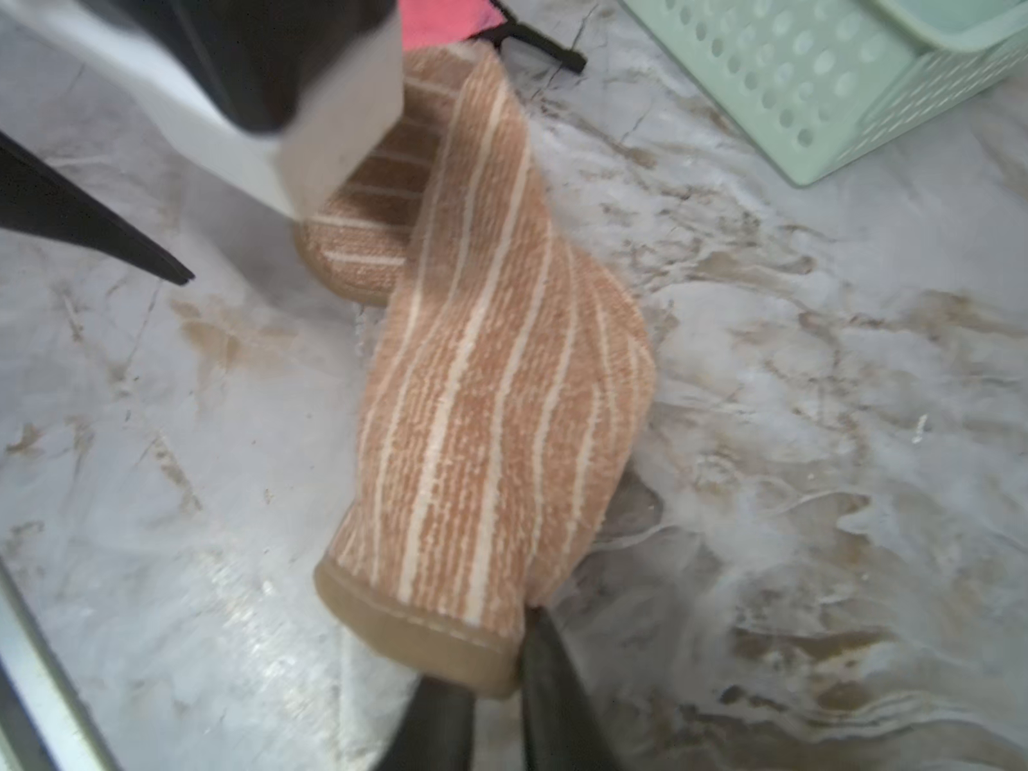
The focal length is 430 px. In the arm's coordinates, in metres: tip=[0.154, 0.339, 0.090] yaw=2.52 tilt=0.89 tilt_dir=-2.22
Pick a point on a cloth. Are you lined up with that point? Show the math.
Cloth: at (511, 376)
Going straight down, the gripper lands at: (503, 629)
Error right in the image ~ 0.001 m
Error up in the image ~ 0.054 m
Image right, in the arm's axes = (cos(yaw), sin(yaw)) = (cos(2.52), sin(2.52)) = (-0.813, 0.582)
Image up, in the arm's axes = (-sin(yaw), cos(yaw)) = (-0.582, -0.813)
Move = error right * image right + error up * image up = 0.001 * (-0.813, 0.582) + 0.054 * (-0.582, -0.813) = (-0.032, -0.043) m
Goal = tip + move = (0.154, 0.339) + (-0.032, -0.043) = (0.122, 0.296) m
Length of the move = sqrt((-0.032)**2 + (-0.043)**2) = 0.054 m
Lined up (within 0.02 m)? 0.054 >= 0.02, so no
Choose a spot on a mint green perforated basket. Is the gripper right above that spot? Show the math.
Mint green perforated basket: at (828, 76)
Going straight down, the gripper lands at: (503, 629)
Error right in the image ~ 0.157 m
Error up in the image ~ 0.222 m
Image right, in the arm's axes = (cos(yaw), sin(yaw)) = (cos(2.52), sin(2.52)) = (-0.813, 0.582)
Image up, in the arm's axes = (-sin(yaw), cos(yaw)) = (-0.582, -0.813)
Move = error right * image right + error up * image up = 0.157 * (-0.813, 0.582) + 0.222 * (-0.582, -0.813) = (-0.257, -0.089) m
Goal = tip + move = (0.154, 0.339) + (-0.257, -0.089) = (-0.103, 0.250) m
Length of the move = sqrt((-0.257)**2 + (-0.089)**2) = 0.272 m
Lined up (within 0.02 m)? 0.272 >= 0.02, so no
